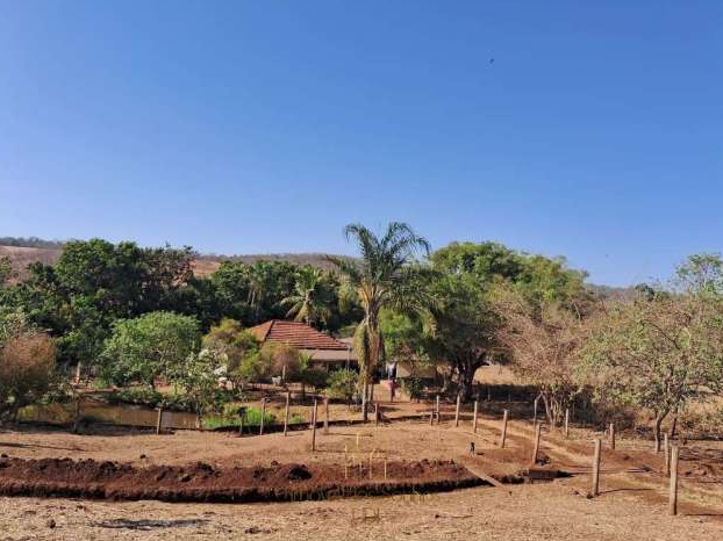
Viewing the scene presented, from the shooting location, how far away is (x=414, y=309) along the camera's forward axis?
25531mm

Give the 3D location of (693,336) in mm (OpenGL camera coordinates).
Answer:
(8269, -1639, -14609)

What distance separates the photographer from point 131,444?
17.3 meters

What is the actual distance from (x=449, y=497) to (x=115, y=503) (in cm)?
697

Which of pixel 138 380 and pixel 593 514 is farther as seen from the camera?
pixel 138 380

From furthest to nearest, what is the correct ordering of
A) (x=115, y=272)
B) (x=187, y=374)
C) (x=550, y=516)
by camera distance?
(x=115, y=272) > (x=187, y=374) > (x=550, y=516)

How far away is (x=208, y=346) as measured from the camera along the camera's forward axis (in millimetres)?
29421

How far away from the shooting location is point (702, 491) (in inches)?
557

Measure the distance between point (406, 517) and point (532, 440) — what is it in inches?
422

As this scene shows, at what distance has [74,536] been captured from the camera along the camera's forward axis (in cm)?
875

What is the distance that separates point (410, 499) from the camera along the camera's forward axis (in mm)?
12819

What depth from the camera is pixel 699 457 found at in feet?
60.4

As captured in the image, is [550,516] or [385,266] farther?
[385,266]

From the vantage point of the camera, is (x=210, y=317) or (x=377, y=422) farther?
(x=210, y=317)

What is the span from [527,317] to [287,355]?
39.4 feet

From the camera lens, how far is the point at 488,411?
2846 centimetres

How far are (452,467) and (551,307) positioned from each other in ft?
45.3

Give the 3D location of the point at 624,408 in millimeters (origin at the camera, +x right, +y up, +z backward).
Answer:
(11189, -5858, -24916)

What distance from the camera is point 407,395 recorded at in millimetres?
32337

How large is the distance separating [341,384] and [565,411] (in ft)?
34.0

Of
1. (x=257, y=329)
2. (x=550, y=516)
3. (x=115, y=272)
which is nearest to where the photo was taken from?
(x=550, y=516)

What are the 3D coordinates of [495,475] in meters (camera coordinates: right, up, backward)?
(3.36, -5.13, -14.67)

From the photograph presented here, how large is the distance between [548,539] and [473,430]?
463 inches
